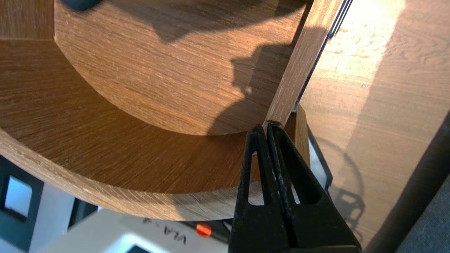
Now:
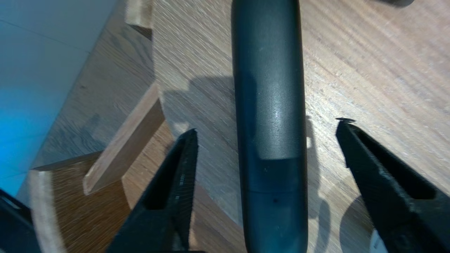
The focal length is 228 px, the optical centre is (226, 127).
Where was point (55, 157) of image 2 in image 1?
hidden
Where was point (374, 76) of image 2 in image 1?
out of view
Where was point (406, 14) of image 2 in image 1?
out of view
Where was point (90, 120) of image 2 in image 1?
hidden
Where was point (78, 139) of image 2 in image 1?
hidden
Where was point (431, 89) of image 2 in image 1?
out of view
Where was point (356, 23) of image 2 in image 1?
out of view
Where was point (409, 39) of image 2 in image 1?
out of view
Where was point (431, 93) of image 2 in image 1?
out of view
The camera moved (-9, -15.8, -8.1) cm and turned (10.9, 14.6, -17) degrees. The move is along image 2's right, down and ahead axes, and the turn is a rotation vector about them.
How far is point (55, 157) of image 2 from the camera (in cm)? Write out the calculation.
Match in image 1: hidden, so can't triangulate
Depth by eye ≈ 83.1 cm
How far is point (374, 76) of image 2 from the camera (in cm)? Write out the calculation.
Match in image 1: out of view, so can't triangulate
Depth by eye ≈ 15.2 cm
